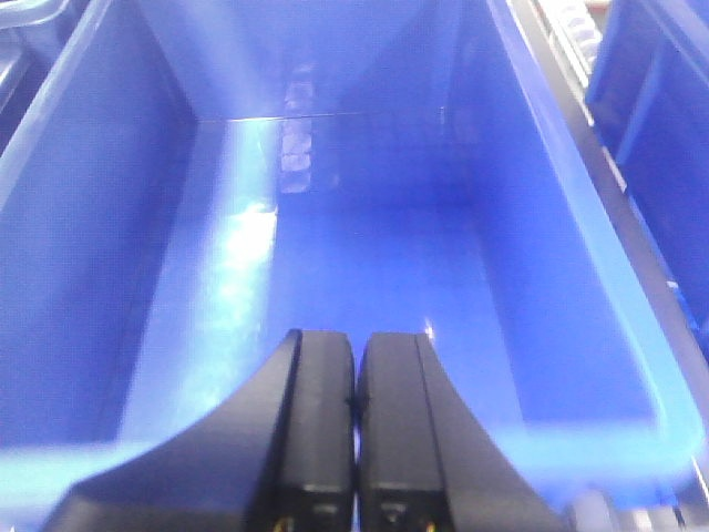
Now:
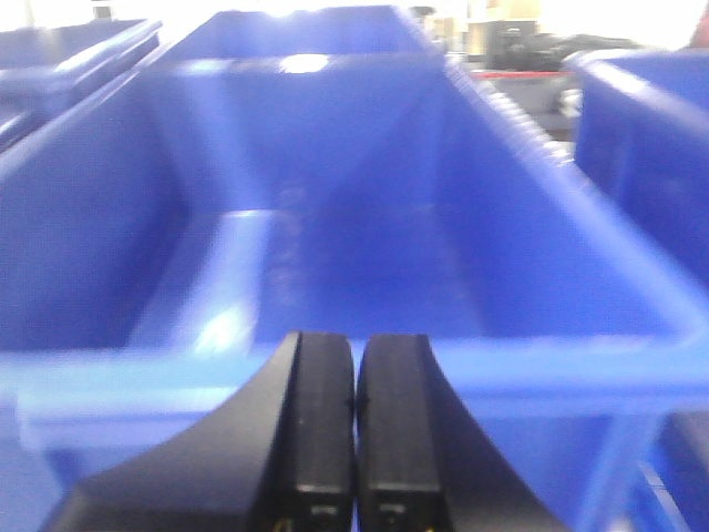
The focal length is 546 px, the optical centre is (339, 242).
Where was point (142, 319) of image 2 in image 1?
[165, 254]
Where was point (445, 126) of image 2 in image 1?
[465, 31]
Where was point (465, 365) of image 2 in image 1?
hidden
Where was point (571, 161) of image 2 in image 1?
[599, 62]
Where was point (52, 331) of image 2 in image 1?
[87, 297]
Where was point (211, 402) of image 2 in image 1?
hidden
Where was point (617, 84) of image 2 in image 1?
out of view
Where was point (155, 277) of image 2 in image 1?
[171, 204]
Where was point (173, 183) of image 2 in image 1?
[176, 92]
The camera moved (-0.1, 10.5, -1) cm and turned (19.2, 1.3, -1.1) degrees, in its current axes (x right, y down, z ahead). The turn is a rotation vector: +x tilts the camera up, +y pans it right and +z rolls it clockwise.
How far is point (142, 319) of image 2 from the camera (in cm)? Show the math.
In image 1: (165, 254)
Lens distortion: small
Without the rotation = (165, 254) rotated by (-19.2, -1.3, 1.1) degrees = (137, 443)
Parallax in y = 443 - 319 = 124 px
Pixels from centre = 443 - 242 = 201 px
Depth = (focal length * move down - pixels from centre * move ahead) / parallax = (546 * 10.5 - 201 * (-1)) / 124 = (5733 - (-201)) / 124 = 5934 / 124 = 47.9 cm
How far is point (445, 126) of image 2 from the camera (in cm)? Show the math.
In image 1: (465, 31)
Lens distortion: small
Without the rotation = (465, 31) rotated by (-19.2, -1.3, 1.1) degrees = (446, 226)
Parallax in y = 226 - 126 = 100 px
Pixels from centre = 226 - 242 = -16 px
Depth = (focal length * move down - pixels from centre * move ahead) / parallax = (546 * 10.5 - (-16) * (-1)) / 100 = (5733 - 16) / 100 = 5717 / 100 = 57.2 cm
